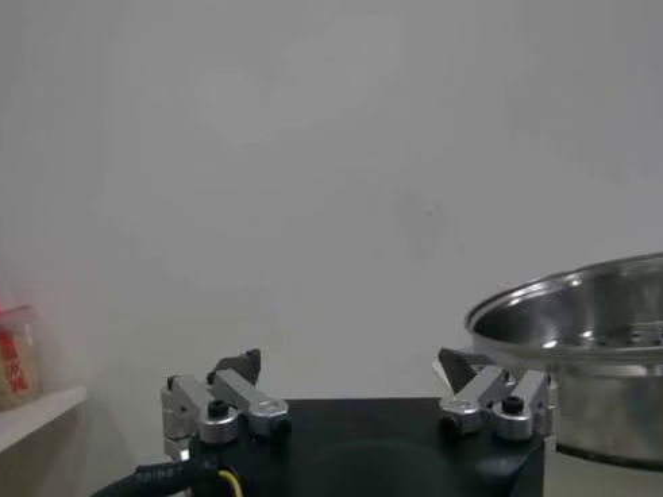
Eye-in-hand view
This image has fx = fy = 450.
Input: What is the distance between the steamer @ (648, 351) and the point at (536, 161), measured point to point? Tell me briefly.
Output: Somewhere around 45.5 cm.
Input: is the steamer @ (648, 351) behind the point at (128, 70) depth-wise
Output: No
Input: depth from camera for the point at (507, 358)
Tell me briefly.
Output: Looks like 31.4 cm.
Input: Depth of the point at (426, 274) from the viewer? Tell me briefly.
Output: 66.1 cm from the camera.
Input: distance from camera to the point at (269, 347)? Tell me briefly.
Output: Roughly 67.7 cm.
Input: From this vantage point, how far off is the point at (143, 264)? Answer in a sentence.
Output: It's 68.2 cm away.
